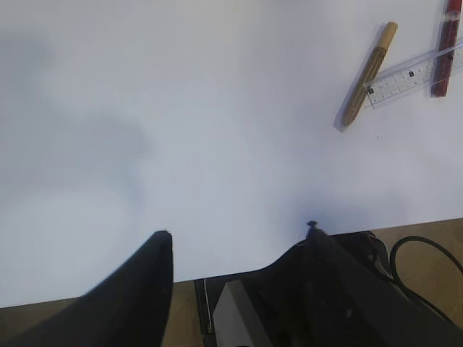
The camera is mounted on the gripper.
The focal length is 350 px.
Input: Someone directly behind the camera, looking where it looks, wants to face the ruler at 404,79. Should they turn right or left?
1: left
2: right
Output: 2
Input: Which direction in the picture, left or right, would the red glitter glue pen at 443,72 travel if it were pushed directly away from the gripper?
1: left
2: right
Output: 2
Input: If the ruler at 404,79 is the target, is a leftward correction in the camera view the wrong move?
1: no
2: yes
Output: 2
